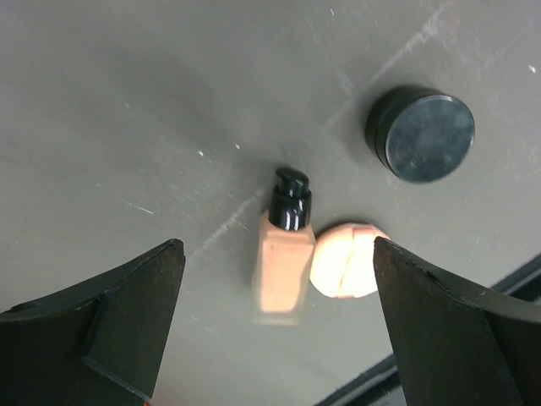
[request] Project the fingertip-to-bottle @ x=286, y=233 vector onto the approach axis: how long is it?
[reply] It's 26 mm.
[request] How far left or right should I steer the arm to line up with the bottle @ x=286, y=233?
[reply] It comes to 5 mm right.
